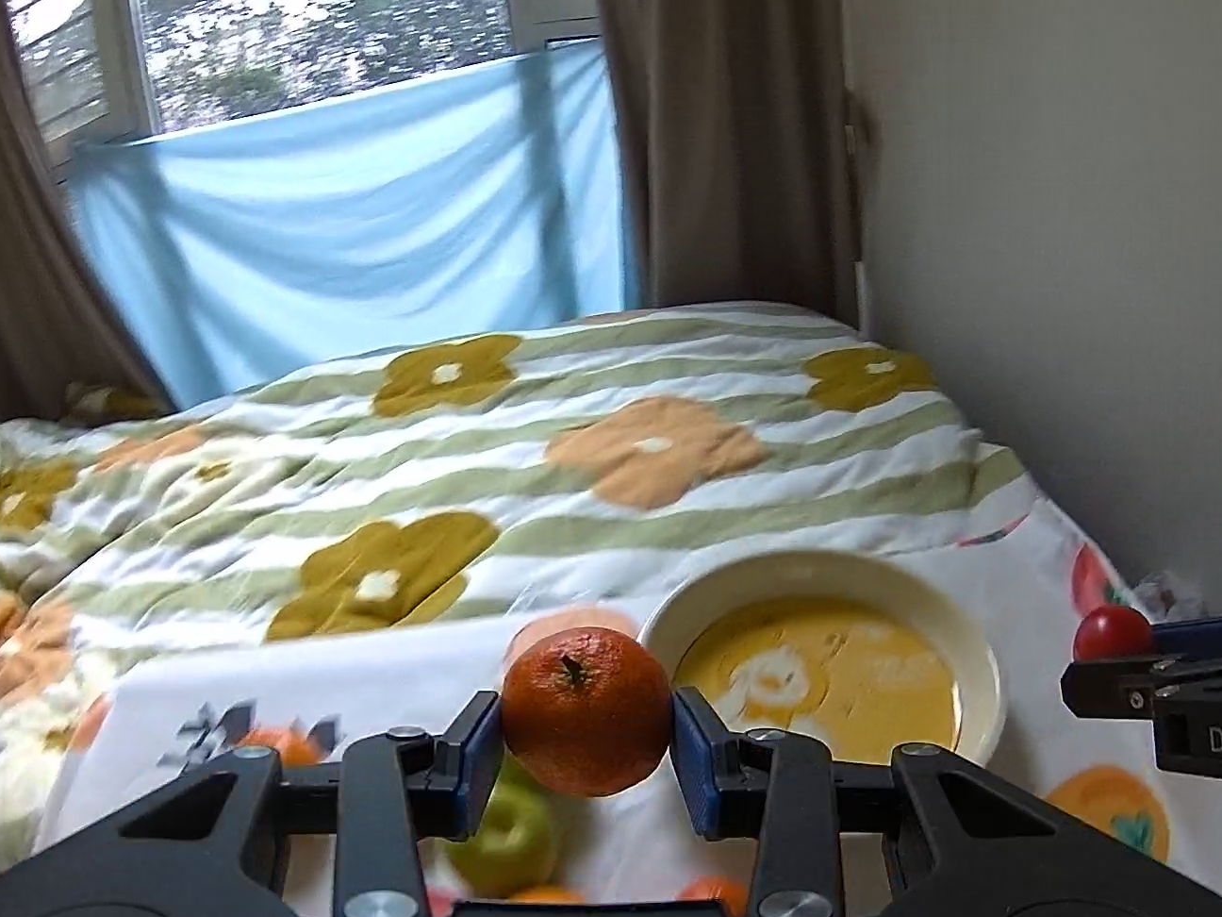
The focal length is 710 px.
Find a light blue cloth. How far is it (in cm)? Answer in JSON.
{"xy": [355, 204], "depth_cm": 140.8}
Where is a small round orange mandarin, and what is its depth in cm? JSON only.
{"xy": [586, 709], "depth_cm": 13.7}
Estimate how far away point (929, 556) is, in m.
0.457
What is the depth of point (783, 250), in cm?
145.0
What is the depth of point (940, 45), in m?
0.868
